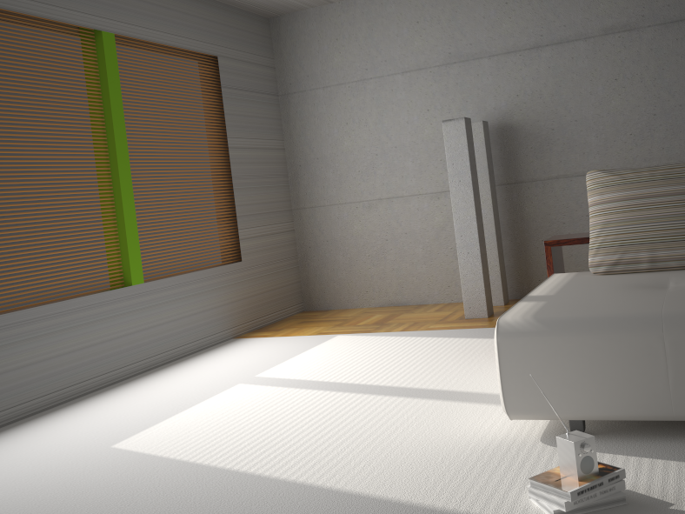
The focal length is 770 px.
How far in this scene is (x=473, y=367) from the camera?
4.76 metres

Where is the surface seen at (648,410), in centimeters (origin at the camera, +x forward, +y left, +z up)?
(307, -122, -61)

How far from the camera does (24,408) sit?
491 cm

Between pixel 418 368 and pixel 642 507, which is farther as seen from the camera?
pixel 418 368

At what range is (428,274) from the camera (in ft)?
25.0

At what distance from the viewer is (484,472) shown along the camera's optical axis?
3.02 metres

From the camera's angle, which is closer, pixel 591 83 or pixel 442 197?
pixel 591 83

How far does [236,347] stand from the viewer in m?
6.53

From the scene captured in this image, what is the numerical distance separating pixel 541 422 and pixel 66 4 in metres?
4.28

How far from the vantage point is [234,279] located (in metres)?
7.10

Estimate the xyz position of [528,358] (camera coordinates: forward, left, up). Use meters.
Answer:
(3.25, -0.78, -0.43)

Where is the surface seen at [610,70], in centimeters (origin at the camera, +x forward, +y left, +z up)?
(668, -239, 166)

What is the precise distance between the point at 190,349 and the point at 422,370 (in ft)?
7.79

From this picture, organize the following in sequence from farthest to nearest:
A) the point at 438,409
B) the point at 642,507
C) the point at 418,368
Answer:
the point at 418,368 → the point at 438,409 → the point at 642,507

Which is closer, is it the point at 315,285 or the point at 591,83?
the point at 591,83

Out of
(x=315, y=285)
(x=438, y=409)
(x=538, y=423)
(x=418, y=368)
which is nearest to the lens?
(x=538, y=423)

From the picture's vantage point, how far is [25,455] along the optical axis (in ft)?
13.4

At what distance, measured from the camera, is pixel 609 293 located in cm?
365

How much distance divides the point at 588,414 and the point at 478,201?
3.50m

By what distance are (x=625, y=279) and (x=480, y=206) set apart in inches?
101

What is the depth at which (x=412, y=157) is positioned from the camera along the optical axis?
7.55 metres

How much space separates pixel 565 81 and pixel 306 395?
399 centimetres

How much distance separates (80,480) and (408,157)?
15.8 feet
